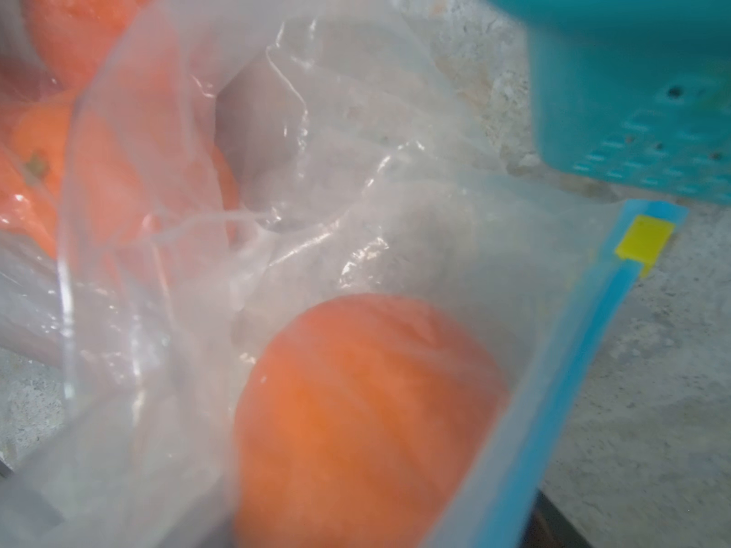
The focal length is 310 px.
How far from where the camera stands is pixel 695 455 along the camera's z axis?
0.107 m

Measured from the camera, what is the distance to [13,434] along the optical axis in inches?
7.88

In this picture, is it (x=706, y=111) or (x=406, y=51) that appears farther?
(x=406, y=51)

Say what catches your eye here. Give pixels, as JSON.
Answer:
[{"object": "light-blue zip strip", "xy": [577, 360]}]

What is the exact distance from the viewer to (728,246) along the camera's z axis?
4.44 inches

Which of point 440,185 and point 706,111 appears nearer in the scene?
point 706,111

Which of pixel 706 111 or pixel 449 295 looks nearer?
pixel 706 111

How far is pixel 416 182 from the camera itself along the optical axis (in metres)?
0.144

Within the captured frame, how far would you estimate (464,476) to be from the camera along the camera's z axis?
7.6 cm

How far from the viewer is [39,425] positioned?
195 mm

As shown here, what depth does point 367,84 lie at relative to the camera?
0.157 meters

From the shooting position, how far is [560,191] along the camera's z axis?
12.9 cm

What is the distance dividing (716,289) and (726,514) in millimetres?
75

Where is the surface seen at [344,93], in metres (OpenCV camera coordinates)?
(-0.010, -0.084, 0.158)

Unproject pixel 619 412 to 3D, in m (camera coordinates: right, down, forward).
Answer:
(0.099, 0.050, 0.115)

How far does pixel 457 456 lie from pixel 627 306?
0.096 metres

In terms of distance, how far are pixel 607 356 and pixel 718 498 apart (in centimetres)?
5.6

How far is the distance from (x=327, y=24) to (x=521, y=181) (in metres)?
0.125
